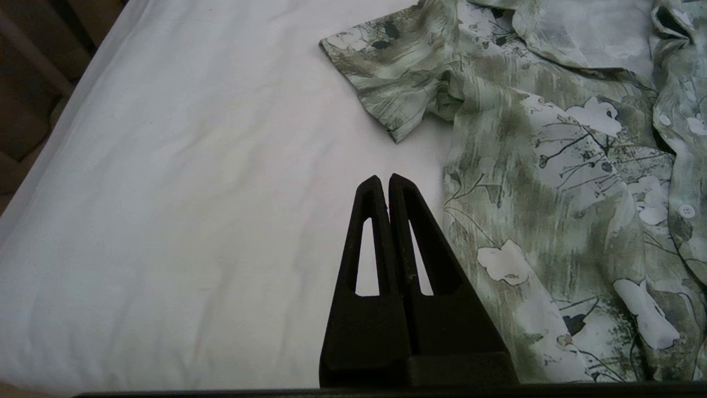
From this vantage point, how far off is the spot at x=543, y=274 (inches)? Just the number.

11.2

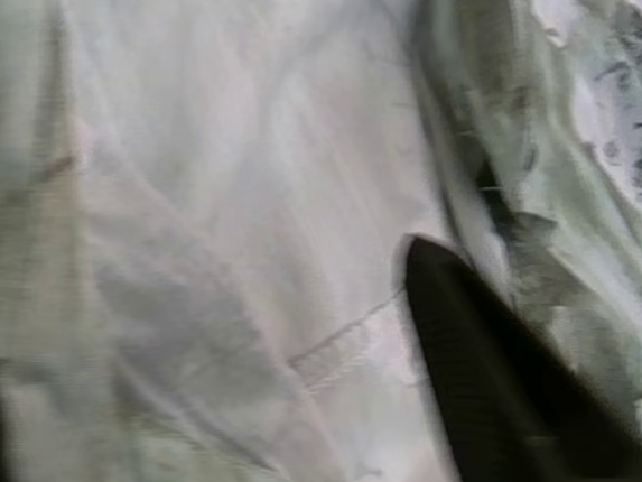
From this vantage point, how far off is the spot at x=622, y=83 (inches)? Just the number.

14.0

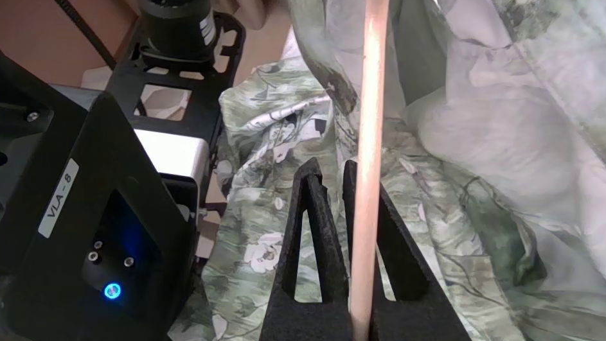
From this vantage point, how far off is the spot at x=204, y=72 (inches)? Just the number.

21.3

